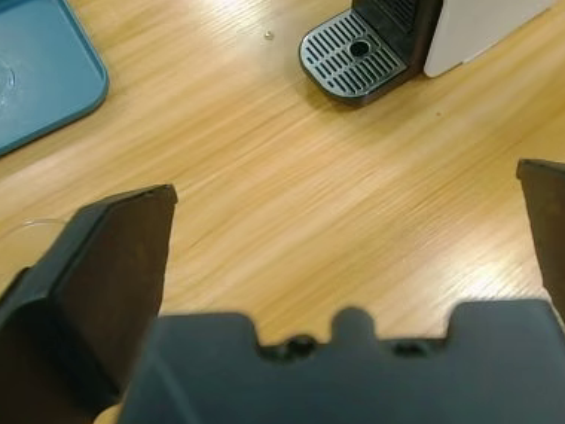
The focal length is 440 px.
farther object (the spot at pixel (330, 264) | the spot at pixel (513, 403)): The spot at pixel (330, 264).
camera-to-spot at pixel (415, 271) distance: 13.6 inches.
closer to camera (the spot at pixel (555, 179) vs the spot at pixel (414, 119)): The spot at pixel (555, 179).
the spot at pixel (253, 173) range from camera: 15.2 inches.
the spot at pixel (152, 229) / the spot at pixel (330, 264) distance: 9.9 inches.
